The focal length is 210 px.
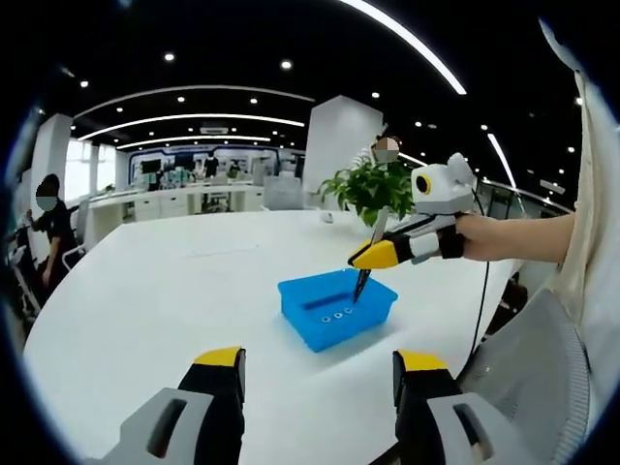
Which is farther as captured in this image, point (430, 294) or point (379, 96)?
point (379, 96)

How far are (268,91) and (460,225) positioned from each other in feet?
13.93

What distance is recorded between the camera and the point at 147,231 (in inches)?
24.98

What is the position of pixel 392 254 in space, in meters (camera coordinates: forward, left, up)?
(0.212, -0.077, -0.002)

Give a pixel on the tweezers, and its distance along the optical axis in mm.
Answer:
(361,282), 243 mm

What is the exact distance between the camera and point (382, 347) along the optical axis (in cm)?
27.7

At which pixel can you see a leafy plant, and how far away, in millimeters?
(363,189), 734 millimeters

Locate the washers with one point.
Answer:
(336, 316)

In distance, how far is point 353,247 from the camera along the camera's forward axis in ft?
2.30

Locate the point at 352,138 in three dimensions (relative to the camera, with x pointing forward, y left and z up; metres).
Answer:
(2.963, -0.504, 1.880)

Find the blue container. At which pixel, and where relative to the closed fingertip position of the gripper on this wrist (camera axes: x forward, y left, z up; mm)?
[349, 335], offset (171, -38, -66)

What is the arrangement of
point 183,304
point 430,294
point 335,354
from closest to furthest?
point 335,354, point 183,304, point 430,294

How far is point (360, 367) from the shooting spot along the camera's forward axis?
238 mm

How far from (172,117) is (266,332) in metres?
5.52

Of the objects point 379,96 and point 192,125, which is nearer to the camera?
point 379,96

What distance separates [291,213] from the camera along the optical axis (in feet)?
3.80

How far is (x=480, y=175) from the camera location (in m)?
4.09

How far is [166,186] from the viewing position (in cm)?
379.4

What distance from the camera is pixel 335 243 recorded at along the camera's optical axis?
0.72 m

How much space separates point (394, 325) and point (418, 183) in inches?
9.35

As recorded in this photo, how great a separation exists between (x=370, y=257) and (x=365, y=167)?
0.68 m
